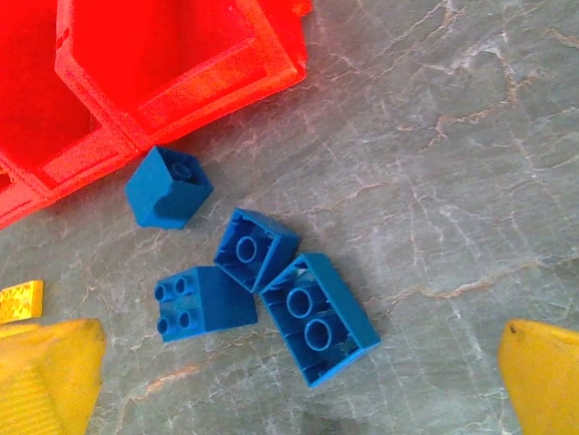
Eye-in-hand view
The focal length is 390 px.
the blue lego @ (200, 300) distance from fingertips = 105 mm
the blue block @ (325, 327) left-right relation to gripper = right
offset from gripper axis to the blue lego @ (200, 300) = left 48 mm / down 55 mm
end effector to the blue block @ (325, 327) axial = 61 mm
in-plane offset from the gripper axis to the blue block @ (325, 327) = right 10 mm / down 58 mm
